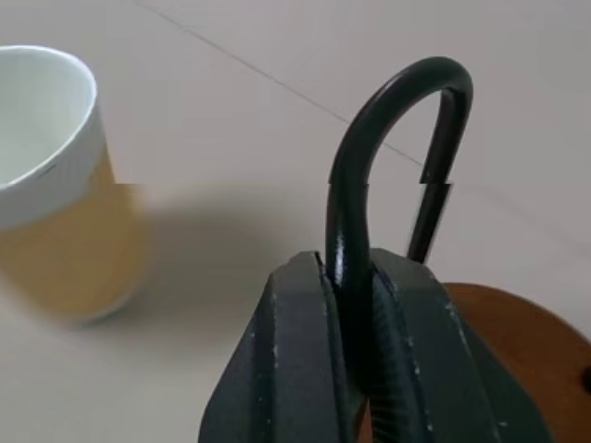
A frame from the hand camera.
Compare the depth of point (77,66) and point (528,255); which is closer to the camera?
point (77,66)

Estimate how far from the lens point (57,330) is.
23.5 cm

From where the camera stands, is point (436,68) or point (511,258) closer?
point (436,68)

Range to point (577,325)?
22.8 cm

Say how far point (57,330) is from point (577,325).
19.3 cm

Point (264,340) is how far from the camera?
7.3 cm

